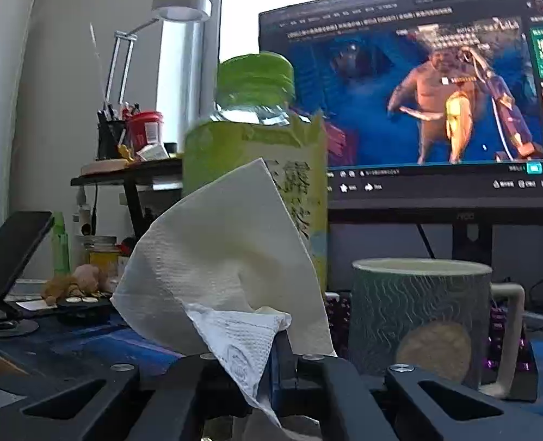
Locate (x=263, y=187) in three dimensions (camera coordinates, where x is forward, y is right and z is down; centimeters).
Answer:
(12.5, -0.3, -1.0)

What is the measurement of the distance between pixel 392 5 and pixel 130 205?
58.9cm

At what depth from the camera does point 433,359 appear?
0.577 ft

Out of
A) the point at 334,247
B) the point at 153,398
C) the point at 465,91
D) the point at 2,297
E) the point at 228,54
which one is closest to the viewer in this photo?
the point at 153,398

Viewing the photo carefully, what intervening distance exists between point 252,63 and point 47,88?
3.774ft

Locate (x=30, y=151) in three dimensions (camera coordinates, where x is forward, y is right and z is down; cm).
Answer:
(106.1, -72.5, -21.7)

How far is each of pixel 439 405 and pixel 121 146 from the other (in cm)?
67.1

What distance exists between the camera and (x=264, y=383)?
94 millimetres

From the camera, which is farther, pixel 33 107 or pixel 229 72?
pixel 33 107

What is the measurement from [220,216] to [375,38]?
49.5 centimetres

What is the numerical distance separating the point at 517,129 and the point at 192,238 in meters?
0.45

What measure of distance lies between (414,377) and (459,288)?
0.367 ft

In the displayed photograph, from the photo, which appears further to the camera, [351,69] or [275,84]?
[351,69]

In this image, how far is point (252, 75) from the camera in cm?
17.5

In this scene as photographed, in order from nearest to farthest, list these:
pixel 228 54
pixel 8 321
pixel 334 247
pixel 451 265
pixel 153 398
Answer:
pixel 153 398, pixel 451 265, pixel 8 321, pixel 334 247, pixel 228 54

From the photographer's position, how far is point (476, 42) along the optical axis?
1.438 feet

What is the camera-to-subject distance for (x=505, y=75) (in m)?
0.42

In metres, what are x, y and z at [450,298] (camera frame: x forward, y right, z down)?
(0.176, 0.085, 0.036)

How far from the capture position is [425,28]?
1.564 feet

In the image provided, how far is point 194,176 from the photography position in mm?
171

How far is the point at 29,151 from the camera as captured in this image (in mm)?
1063

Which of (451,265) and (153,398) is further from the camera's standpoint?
(451,265)

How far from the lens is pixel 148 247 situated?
0.376 ft
